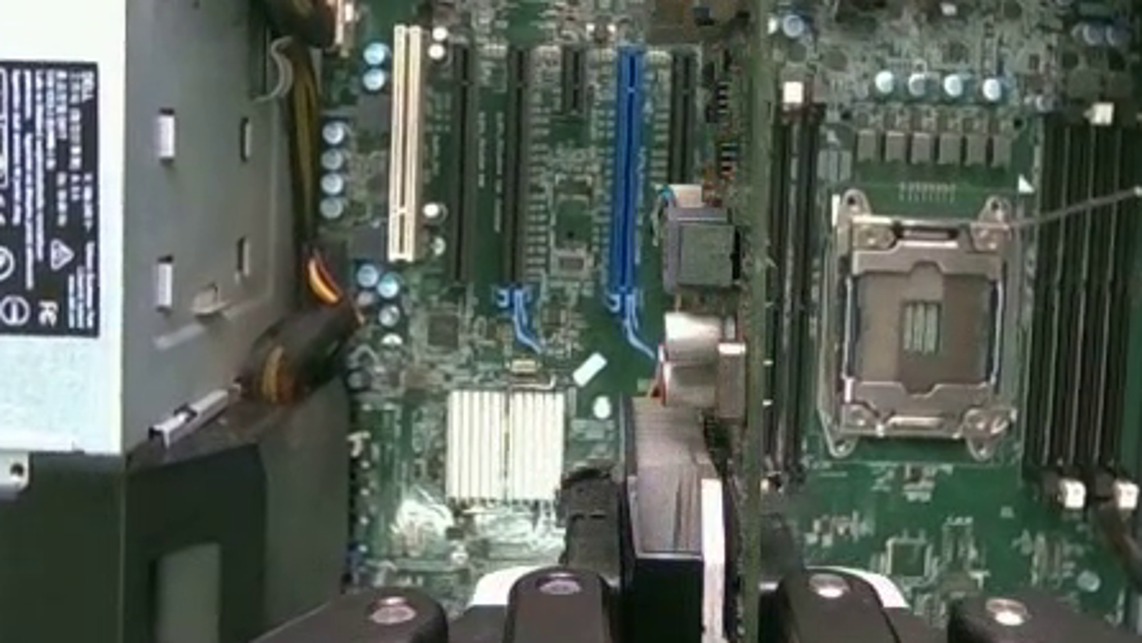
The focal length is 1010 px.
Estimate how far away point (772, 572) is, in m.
0.117
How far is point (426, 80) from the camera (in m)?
0.373
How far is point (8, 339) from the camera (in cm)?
23.6
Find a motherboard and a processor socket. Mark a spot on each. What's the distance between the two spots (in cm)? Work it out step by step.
Motherboard: pixel (556, 154), depth: about 38.1 cm
Processor socket: pixel (910, 339), depth: about 38.6 cm
Difference across the image: about 15.2 cm
Depth difference = 38.6 - 38.1 = 0.5 cm
Straight-line distance = sqrt(difference across the image^2 + depth difference^2) = sqrt(15.2^2 + 0.5^2) = 15.2 cm
